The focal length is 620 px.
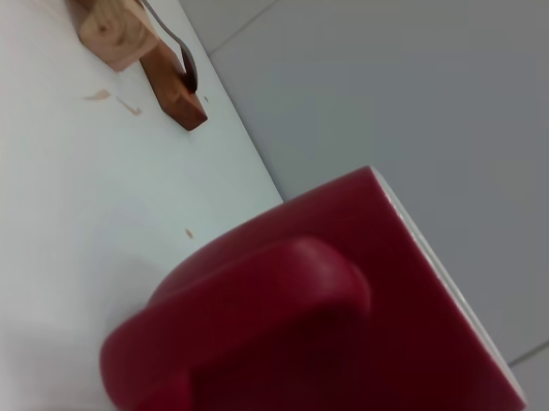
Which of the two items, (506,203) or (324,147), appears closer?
(506,203)

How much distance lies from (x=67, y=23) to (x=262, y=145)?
28.7 cm

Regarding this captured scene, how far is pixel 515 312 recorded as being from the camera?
16.58 inches

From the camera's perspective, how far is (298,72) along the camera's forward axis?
57.9 centimetres

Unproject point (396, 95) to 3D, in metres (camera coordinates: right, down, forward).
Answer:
(0.102, -0.092, 0.524)

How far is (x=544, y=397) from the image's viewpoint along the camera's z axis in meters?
0.398

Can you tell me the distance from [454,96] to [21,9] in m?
0.348

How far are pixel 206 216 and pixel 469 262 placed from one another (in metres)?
0.222

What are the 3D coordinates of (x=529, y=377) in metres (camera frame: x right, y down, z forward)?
(0.164, 0.111, 0.405)

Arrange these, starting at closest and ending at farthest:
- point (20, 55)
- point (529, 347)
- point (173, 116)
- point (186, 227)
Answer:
point (20, 55), point (186, 227), point (173, 116), point (529, 347)

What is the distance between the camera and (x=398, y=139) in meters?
0.509

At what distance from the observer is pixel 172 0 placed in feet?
2.103

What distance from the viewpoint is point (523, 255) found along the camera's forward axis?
0.432 m

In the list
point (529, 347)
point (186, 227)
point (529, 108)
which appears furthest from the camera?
point (529, 108)

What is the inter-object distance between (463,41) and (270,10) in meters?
0.199

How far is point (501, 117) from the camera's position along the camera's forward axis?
47.7 cm

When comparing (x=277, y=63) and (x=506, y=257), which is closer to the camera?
(x=506, y=257)

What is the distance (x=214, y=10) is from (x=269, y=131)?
17.0cm

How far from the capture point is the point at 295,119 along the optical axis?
0.562 meters

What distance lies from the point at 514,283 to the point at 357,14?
0.925 ft

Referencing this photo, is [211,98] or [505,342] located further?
[211,98]

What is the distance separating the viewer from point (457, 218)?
0.462 metres

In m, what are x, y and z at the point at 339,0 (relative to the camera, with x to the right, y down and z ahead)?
(0.060, -0.190, 0.585)
